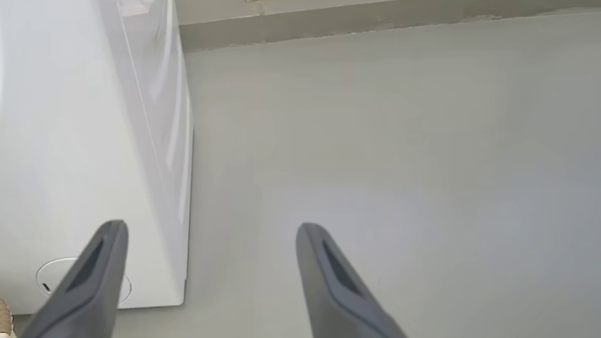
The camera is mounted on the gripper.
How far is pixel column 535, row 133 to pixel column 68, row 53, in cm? Straight line: 73.5 centimetres.
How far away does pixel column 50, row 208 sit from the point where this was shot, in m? It's 0.362 metres away.
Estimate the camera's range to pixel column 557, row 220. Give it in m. 0.644 metres, roughly.
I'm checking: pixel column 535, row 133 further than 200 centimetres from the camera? No
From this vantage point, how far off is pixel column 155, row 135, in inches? The depth is 15.5 inches.
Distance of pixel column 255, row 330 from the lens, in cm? Roughly 50.9 centimetres from the viewpoint.
